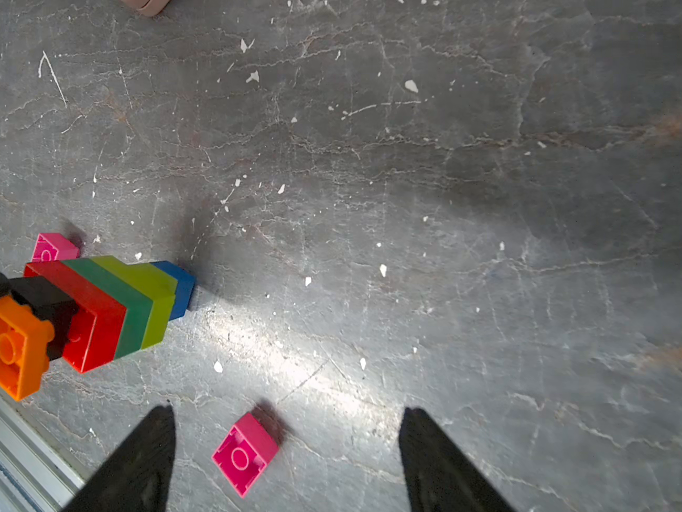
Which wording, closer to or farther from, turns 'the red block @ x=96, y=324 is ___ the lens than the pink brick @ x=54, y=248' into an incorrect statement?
Farther from
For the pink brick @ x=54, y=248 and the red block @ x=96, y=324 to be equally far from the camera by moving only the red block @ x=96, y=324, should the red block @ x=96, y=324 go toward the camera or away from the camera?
Away from the camera
